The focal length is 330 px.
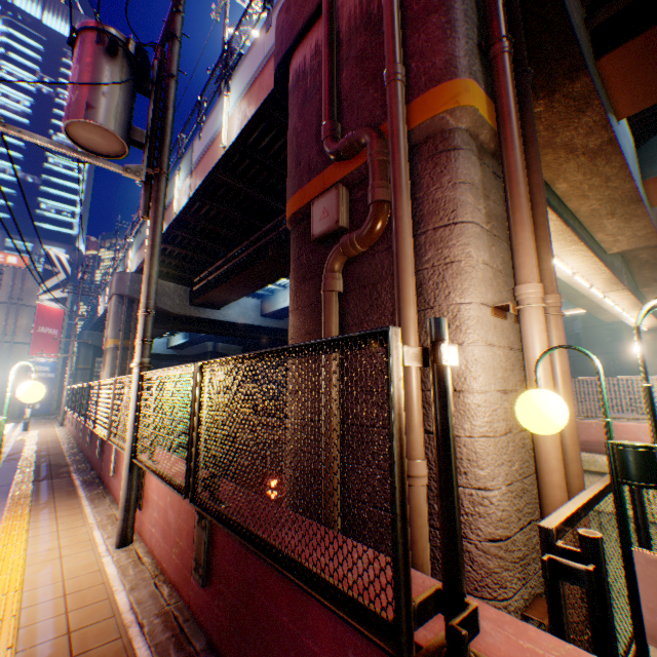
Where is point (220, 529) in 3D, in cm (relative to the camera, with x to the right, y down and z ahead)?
(-90, 167, 273)

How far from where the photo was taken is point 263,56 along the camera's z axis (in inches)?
344

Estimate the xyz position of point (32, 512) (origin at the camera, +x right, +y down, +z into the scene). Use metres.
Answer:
(-5.00, 3.11, 5.55)

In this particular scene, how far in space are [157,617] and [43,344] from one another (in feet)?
108

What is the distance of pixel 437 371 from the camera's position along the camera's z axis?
1.36m

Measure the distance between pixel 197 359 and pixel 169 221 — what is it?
124 feet

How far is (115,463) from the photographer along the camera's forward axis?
6.15 metres

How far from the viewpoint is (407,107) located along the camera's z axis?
3.63 m

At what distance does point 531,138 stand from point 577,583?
4.04 m

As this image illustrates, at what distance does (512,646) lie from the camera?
4.28 ft

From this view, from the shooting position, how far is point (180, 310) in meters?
21.9

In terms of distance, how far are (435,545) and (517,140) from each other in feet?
12.7

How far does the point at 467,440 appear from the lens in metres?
2.81

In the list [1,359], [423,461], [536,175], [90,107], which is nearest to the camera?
[423,461]

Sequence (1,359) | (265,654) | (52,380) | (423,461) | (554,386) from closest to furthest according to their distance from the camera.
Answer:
(265,654) < (423,461) < (554,386) < (1,359) < (52,380)

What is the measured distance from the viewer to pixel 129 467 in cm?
441

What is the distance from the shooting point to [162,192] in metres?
5.20

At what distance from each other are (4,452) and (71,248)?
52557mm

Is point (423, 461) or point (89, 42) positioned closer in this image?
point (423, 461)

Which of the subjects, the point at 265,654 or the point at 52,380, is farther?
the point at 52,380

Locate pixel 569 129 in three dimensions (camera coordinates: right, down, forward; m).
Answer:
(4.70, -3.88, 6.41)

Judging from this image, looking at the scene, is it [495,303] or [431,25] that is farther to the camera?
[431,25]

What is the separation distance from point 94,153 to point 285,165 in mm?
7134
